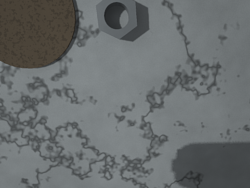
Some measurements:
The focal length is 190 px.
which one closer to camera, pixel (165, 174) or the coaster located at (35, 31)? the coaster located at (35, 31)
Depth estimate for the nut located at (108, 5), please. Use millimeters. approximately 155mm
Tell me by how much pixel (212, 175) is farther from the camera than pixel (88, 80). Use millimeters. approximately 35mm
Which has the lower depth value, pixel (151, 136) or pixel (91, 2)? pixel (91, 2)
How far away does pixel (202, 85) sit from the point where this was shot? Use millimeters. approximately 192mm
